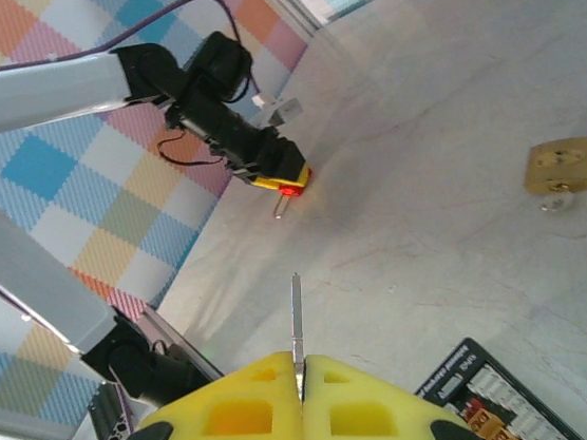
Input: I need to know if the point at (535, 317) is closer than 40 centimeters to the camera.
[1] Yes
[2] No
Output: 1
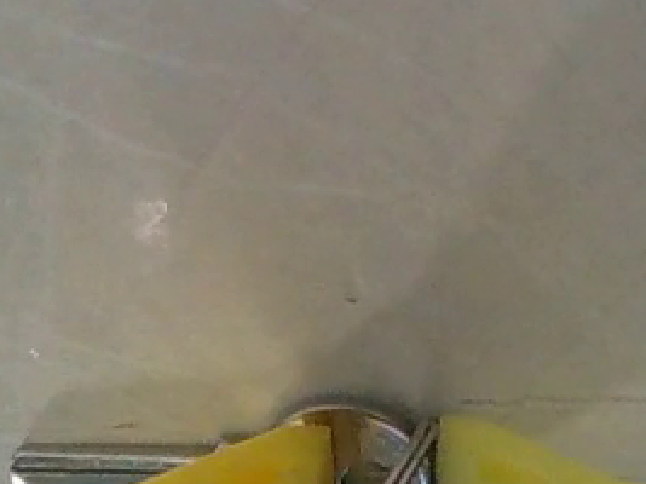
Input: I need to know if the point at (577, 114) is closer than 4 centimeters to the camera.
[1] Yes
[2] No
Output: 2
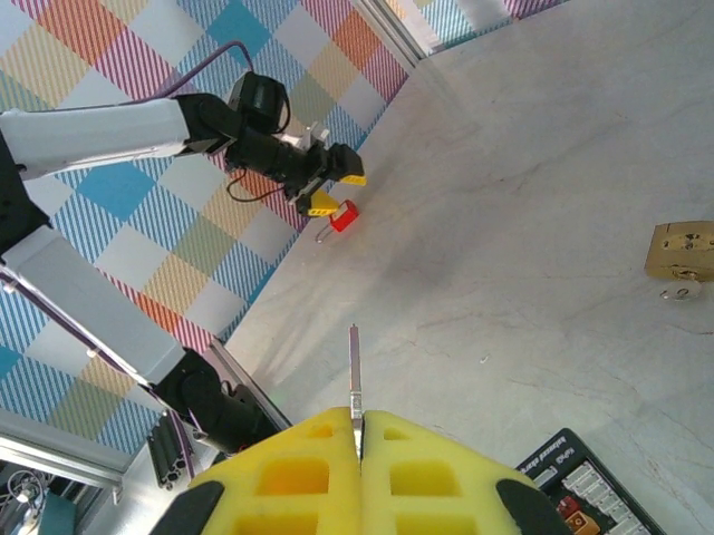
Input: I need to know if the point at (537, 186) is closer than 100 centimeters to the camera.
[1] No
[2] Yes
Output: 2
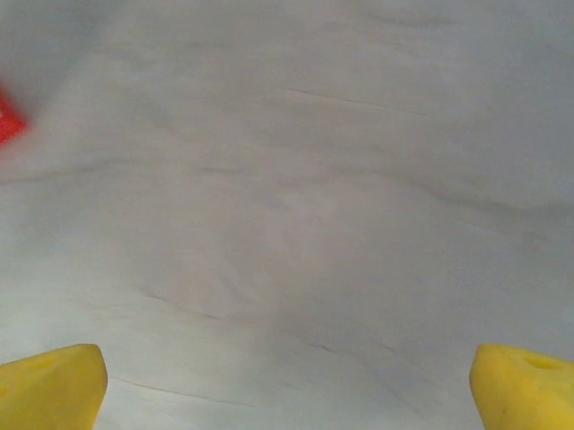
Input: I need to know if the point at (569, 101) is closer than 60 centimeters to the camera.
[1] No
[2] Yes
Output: 2
